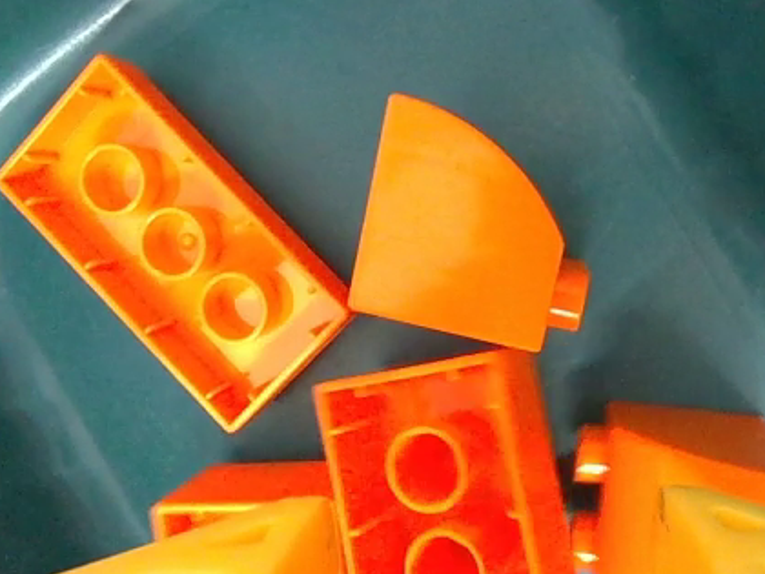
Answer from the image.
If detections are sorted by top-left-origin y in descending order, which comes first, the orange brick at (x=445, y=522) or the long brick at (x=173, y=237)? The orange brick.
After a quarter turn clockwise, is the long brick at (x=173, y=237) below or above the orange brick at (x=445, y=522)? Above.
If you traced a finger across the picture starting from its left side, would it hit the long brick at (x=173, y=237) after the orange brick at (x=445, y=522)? No.
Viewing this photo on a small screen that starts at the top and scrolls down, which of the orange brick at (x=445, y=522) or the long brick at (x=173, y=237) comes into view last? The orange brick.
